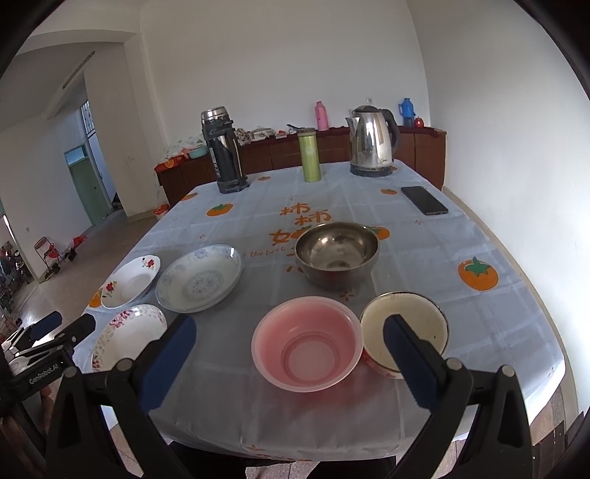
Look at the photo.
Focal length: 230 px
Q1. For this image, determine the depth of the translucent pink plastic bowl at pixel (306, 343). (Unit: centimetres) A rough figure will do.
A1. 27

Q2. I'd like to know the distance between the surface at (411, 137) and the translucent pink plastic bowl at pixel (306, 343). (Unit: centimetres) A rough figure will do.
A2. 250

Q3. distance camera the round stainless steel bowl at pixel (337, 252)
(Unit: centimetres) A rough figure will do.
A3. 37

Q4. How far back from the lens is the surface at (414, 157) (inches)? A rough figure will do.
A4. 81

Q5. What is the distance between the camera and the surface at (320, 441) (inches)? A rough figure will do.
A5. 6

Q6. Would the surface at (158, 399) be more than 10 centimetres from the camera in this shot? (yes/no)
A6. no

